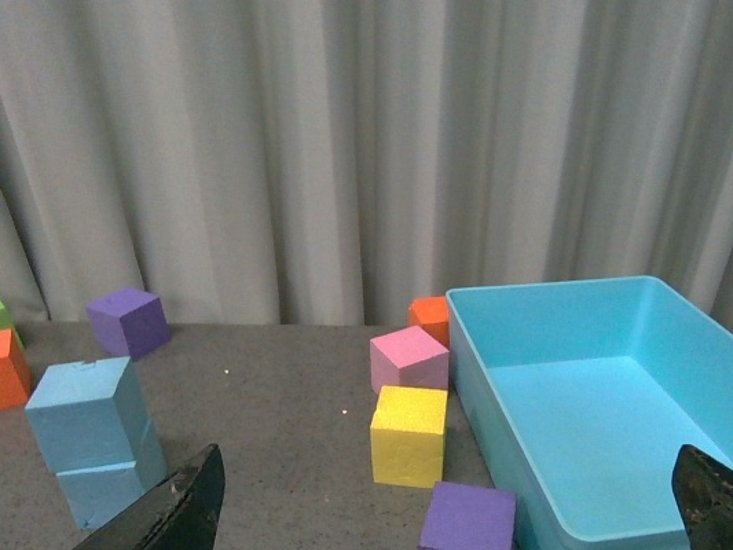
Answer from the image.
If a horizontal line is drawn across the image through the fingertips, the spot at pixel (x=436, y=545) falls below it.
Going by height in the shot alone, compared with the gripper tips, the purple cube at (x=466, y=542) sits lower.
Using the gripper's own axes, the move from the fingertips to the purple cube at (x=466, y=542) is 0.038 m right, 0.213 m down and 0.156 m forward.
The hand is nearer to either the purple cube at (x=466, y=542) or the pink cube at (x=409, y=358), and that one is the purple cube.
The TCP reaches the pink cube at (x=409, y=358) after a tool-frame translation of 0.006 m right, 0.211 m down and 0.368 m forward.
